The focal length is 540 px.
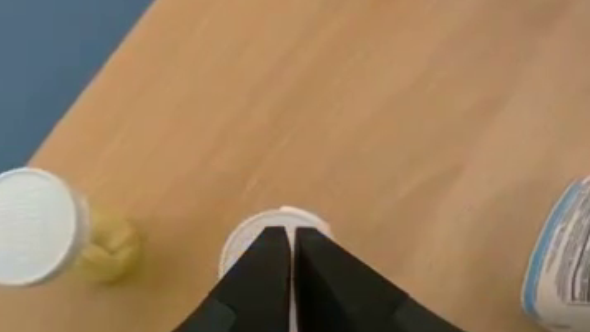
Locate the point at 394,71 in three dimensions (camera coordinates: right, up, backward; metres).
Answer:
(0.033, 0.032, -0.187)

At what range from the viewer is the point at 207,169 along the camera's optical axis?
7.01 inches

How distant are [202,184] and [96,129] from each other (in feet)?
0.140

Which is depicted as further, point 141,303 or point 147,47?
point 147,47

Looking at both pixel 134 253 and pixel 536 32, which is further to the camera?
pixel 536 32

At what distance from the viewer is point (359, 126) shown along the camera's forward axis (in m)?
0.182

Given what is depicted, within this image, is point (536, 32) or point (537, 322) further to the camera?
point (536, 32)

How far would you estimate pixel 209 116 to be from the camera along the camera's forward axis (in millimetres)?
182

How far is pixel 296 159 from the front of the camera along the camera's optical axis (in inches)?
7.05

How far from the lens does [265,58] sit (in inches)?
7.39

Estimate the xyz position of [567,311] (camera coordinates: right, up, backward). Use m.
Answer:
(0.068, -0.036, -0.141)

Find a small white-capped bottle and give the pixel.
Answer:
(275,218)

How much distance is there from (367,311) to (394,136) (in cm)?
11.6

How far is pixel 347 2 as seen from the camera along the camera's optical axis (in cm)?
19.3

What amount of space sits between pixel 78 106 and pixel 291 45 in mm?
79

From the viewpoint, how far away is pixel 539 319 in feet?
0.526

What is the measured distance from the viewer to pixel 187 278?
17.0 cm

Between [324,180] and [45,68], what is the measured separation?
0.142 metres
